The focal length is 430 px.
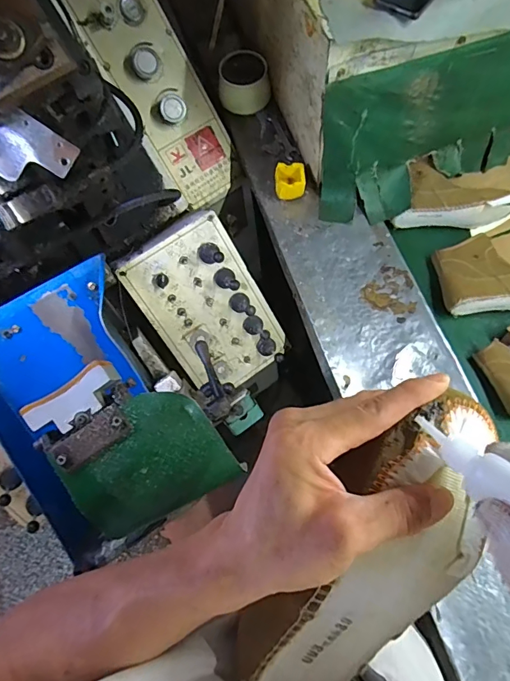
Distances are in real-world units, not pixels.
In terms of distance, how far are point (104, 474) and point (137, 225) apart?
2.048 feet

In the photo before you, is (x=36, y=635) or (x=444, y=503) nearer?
(x=444, y=503)

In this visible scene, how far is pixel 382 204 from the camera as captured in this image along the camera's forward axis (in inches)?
35.41

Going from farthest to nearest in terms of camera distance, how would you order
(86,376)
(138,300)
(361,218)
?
1. (361,218)
2. (138,300)
3. (86,376)

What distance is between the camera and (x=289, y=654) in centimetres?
28.7

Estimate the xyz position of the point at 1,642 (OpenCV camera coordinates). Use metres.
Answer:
(-0.174, 0.207, 0.304)

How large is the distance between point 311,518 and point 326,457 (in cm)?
3.2

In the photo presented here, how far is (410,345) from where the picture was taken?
827mm

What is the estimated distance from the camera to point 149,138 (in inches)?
37.60

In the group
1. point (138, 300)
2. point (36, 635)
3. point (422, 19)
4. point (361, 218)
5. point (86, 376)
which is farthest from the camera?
point (361, 218)

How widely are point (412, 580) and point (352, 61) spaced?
0.718 metres

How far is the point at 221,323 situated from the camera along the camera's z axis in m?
0.890

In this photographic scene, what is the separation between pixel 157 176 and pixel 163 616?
2.912 feet

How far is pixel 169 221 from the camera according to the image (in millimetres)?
1002

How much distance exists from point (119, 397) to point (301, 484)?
343mm

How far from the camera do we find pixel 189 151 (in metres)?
1.000

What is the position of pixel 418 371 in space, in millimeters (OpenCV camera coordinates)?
(311, 58, 814)

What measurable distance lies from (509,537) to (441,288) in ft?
2.535

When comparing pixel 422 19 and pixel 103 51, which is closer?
pixel 422 19

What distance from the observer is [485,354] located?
2.682 ft

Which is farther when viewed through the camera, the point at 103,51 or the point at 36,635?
the point at 103,51

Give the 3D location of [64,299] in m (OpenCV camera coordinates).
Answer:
(-0.318, -0.070, 0.725)

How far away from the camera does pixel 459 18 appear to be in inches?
24.77
